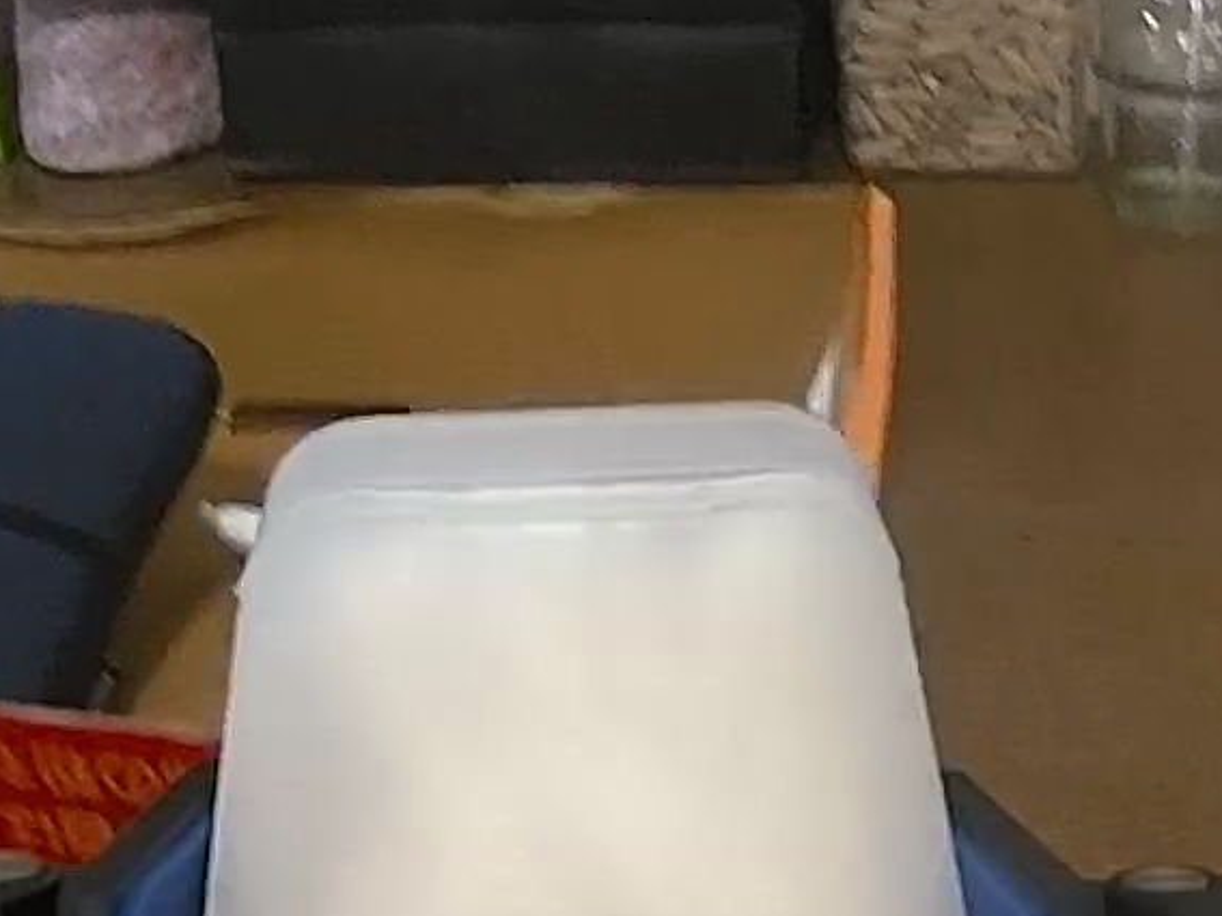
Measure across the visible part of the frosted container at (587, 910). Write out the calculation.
True span ~ 4.7 cm
Edges: (213, 847), (948, 840)
Apparent span = sqrt((948 - 213)**2 + (847 - 840)**2) = 735 px
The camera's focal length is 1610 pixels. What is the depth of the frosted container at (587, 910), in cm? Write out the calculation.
Distance = focal length * true span / apparent span = 1610 * 4.7 / 735 = 10.3 cm
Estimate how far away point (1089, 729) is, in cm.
32.7
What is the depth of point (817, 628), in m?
0.111
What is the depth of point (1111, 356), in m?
0.480
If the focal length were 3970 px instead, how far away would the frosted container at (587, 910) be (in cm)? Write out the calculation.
Distance = focal length * true span / apparent span = 3970 * 4.7 / 735 = 25.4 cm
